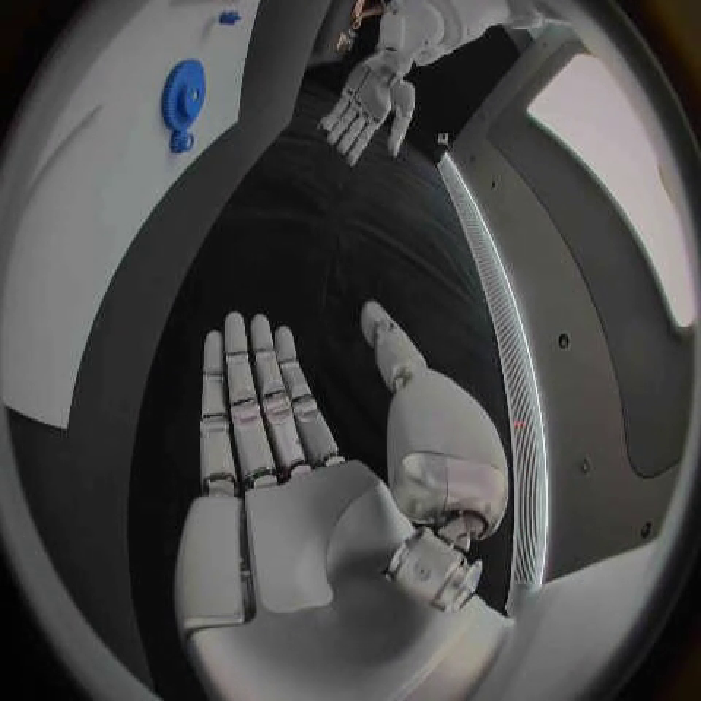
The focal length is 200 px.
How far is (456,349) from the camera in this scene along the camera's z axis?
0.958 metres

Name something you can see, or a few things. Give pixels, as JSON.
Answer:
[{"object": "gear", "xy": [183, 100]}, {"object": "board", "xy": [104, 219]}]
